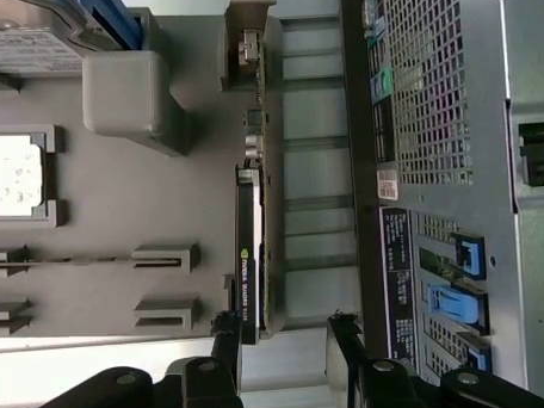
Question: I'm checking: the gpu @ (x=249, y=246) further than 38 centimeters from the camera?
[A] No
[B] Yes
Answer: [A] No

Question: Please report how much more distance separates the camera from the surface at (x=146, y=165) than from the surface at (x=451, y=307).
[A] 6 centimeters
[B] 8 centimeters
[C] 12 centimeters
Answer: [C] 12 centimeters

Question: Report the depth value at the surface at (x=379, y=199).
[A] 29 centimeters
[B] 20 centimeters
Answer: [A] 29 centimeters

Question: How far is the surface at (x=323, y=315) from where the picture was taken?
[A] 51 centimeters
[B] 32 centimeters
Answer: [B] 32 centimeters

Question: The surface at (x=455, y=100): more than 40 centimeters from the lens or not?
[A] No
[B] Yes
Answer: [A] No

